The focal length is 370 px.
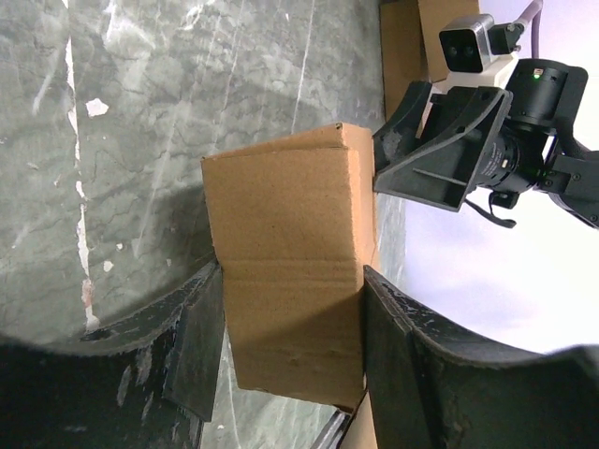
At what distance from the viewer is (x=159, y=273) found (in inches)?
6.48

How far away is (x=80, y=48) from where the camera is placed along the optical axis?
0.130 m

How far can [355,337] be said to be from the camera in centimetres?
12.9

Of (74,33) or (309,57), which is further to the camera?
(309,57)

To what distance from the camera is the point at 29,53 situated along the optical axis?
0.379 ft

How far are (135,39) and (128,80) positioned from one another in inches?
0.71

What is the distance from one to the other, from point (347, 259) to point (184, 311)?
0.177 feet

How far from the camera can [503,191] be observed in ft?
1.211

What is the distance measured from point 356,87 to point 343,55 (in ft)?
0.150

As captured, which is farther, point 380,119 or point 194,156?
point 380,119

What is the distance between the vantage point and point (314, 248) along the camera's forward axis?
123 millimetres

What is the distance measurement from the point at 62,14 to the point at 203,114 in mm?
73

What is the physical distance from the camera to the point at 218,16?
0.196 metres

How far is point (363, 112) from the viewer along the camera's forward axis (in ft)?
1.404

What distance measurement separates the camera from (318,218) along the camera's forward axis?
0.120 meters

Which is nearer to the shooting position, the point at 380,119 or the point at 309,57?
the point at 309,57

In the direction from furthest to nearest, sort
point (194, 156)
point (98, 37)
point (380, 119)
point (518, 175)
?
1. point (380, 119)
2. point (518, 175)
3. point (194, 156)
4. point (98, 37)

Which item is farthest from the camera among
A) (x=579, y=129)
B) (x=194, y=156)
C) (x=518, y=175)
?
(x=579, y=129)

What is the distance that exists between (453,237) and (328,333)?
616mm

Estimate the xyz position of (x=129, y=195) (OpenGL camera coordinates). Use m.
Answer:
(-0.069, 0.013, -0.150)

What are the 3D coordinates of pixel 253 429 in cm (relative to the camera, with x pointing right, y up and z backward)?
(-2.9, -13.1, -23.5)

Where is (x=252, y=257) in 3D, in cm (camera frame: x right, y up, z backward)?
(-1.6, -1.1, -13.1)

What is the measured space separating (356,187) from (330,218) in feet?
0.042
